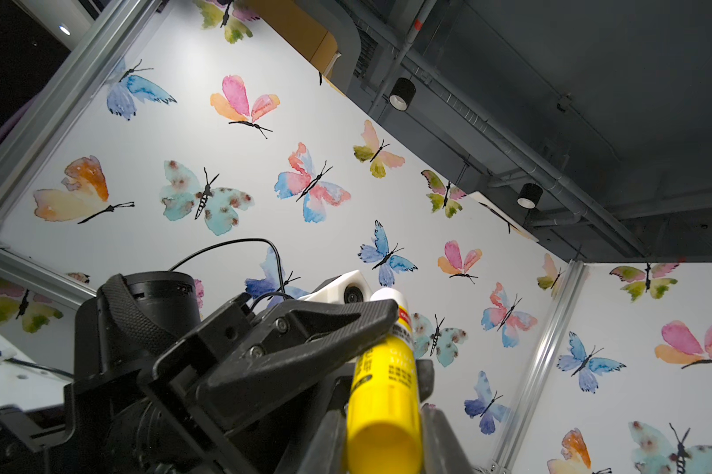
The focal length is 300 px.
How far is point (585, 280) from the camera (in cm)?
75.2
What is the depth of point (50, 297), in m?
0.437
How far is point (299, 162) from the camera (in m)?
0.602
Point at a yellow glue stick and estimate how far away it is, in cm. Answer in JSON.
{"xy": [384, 418], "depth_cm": 7.7}
